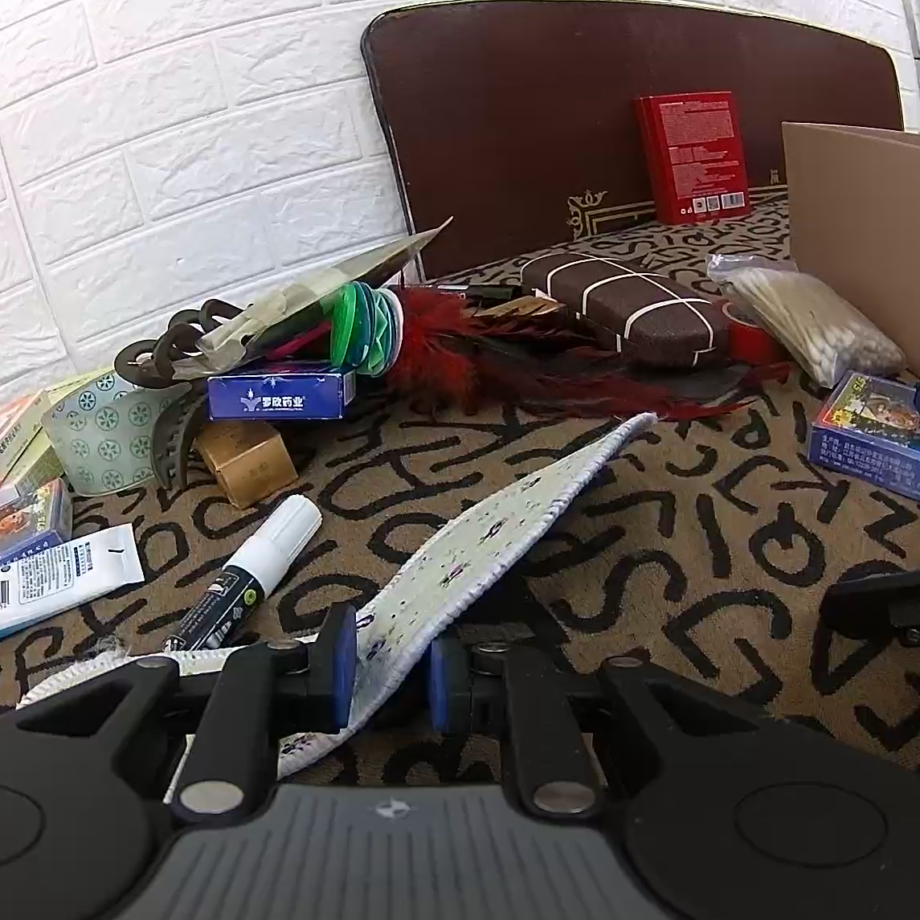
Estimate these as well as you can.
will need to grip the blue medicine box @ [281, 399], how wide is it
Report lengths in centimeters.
Around 2.0 centimeters
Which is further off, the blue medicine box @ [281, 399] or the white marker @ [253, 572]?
The blue medicine box
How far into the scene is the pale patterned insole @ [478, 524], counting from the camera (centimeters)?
Around 15.3 centimeters
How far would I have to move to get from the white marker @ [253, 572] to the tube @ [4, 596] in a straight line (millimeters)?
Around 103 millimeters
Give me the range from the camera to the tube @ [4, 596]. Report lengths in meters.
Around 0.188 meters
